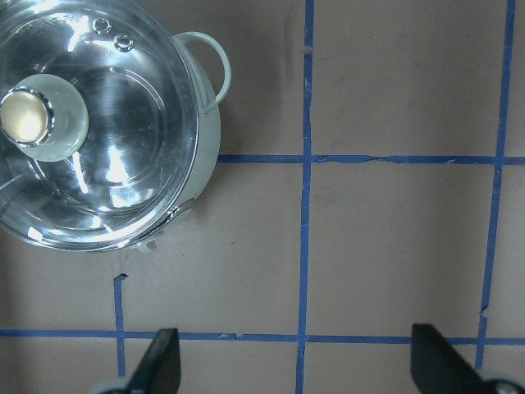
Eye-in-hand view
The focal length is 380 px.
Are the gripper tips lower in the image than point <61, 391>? no
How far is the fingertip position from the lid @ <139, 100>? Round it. 12 inches
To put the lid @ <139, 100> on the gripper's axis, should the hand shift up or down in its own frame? up
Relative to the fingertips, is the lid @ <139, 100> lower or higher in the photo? higher
